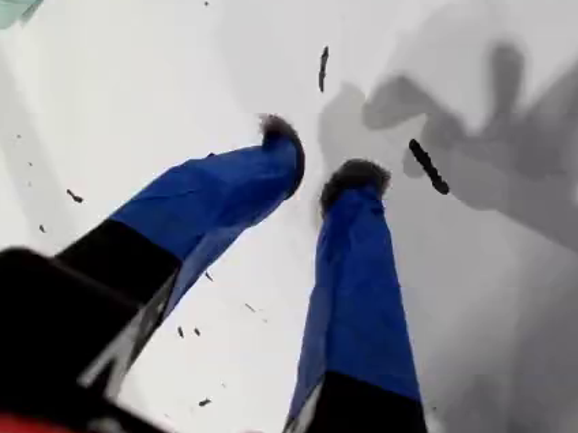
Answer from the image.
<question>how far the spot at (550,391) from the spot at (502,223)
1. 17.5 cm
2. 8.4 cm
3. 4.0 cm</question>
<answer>3</answer>
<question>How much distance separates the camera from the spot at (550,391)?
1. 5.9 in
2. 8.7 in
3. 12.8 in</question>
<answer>1</answer>
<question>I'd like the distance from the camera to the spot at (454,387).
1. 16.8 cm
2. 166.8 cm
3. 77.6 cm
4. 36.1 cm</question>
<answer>1</answer>
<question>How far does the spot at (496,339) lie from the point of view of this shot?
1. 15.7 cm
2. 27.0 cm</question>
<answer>1</answer>
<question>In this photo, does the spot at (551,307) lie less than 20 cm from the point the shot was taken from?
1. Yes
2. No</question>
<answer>1</answer>
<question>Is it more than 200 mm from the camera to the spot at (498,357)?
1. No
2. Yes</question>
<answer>1</answer>
